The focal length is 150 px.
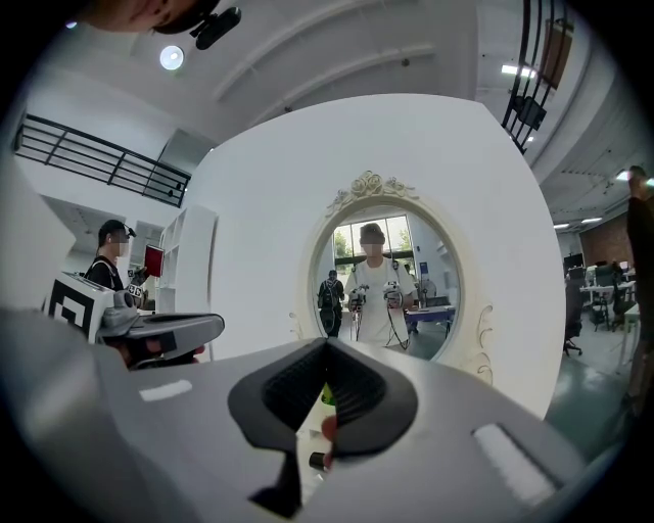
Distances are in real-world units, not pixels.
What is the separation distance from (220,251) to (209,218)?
1.267 ft

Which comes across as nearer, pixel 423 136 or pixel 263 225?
pixel 423 136

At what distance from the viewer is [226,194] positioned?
1051 mm

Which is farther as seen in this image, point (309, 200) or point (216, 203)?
point (216, 203)

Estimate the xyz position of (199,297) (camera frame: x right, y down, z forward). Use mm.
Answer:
(-950, 275, 945)

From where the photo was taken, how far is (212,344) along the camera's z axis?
90.1 centimetres

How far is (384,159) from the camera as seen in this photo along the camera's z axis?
47.5 centimetres

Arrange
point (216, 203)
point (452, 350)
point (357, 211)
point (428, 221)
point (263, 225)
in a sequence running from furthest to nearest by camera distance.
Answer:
point (216, 203) > point (263, 225) > point (357, 211) > point (428, 221) > point (452, 350)

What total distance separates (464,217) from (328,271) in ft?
1.477

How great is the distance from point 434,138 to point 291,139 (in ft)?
2.460

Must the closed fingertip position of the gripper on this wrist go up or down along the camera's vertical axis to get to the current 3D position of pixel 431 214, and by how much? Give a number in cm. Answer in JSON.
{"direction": "up", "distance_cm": 18.5}

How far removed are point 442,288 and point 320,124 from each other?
0.964m

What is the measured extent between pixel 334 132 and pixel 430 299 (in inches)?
31.87

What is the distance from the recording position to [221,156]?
143.4 cm

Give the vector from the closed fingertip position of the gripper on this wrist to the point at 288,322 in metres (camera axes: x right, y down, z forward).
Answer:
(-0.130, 0.167, 0.417)

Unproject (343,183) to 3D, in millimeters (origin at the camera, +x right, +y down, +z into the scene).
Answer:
(62, -283, 524)

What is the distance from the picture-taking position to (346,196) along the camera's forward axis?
0.483 metres

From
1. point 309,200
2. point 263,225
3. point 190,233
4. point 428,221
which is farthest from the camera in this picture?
point 190,233

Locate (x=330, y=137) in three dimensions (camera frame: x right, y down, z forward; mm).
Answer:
(18, -590, 618)

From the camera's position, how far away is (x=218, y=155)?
5.016ft

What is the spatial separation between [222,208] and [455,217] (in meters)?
1.403

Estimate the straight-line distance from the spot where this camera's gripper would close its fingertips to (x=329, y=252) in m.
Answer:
0.425

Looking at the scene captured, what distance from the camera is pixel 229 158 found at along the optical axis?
49.22 inches

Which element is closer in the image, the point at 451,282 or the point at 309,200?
the point at 451,282

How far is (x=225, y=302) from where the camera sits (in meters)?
0.824

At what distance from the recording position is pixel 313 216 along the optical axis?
0.554 m

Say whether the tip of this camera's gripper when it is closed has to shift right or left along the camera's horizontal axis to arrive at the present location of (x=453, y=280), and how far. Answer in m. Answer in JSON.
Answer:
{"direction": "right", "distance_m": 0.351}
